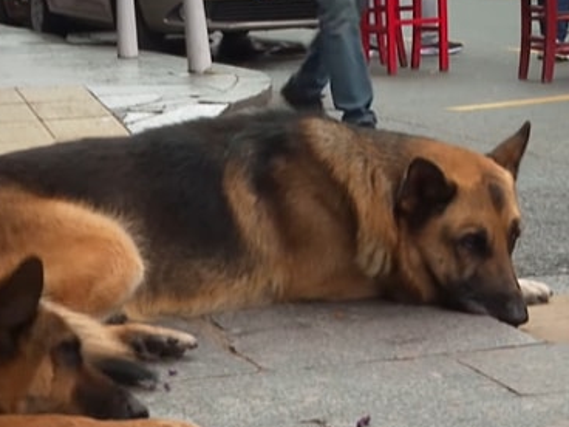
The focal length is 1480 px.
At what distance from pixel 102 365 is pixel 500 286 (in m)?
1.77

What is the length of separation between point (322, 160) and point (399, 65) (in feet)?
27.8

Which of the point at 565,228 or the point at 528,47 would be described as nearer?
the point at 565,228

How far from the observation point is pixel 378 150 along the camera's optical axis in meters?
5.77

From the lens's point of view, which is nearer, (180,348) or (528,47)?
(180,348)

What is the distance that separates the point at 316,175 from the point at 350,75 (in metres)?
3.12

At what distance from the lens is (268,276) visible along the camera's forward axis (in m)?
5.65

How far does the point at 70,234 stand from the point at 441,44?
9.04m

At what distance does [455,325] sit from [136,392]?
1413mm

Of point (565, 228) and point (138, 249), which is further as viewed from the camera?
point (565, 228)

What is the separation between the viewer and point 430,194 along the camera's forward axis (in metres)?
5.53

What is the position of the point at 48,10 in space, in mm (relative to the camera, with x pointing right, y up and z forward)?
(-2604, 2246, 16477)

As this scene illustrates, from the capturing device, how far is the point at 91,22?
1554 centimetres

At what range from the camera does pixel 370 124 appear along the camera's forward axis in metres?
8.62

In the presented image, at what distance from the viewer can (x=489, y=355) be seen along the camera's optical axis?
15.8 ft

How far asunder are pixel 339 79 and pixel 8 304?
5.37 meters

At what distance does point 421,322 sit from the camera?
17.7 feet

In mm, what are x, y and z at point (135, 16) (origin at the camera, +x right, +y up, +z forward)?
(-1401, 1852, 13996)

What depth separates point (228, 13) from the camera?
13.6 meters

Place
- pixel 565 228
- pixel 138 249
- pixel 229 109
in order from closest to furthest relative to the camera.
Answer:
pixel 138 249, pixel 565 228, pixel 229 109

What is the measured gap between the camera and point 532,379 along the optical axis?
4402 millimetres

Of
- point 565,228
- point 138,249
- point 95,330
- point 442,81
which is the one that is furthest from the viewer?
point 442,81

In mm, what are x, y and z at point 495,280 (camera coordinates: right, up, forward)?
(779, -248, 5449)
